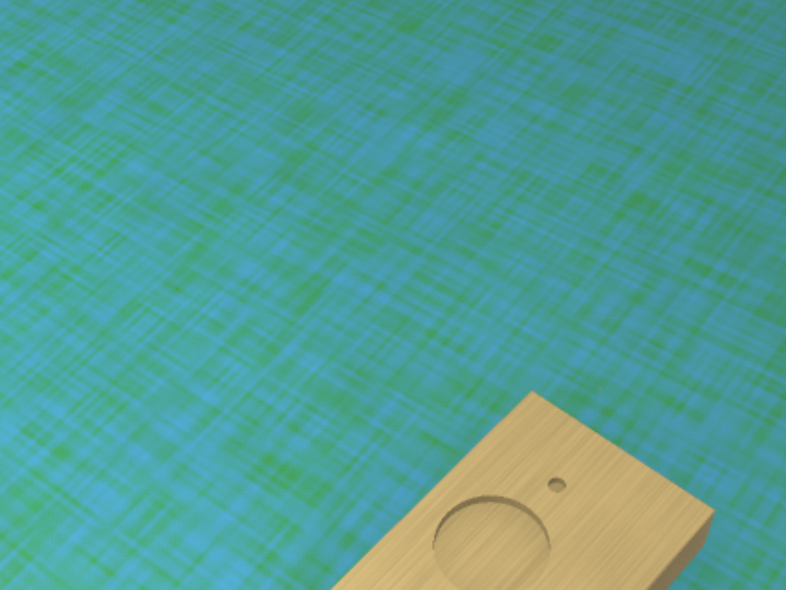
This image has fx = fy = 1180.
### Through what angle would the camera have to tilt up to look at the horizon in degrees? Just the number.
49

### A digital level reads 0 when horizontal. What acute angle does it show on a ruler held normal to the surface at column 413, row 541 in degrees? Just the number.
90

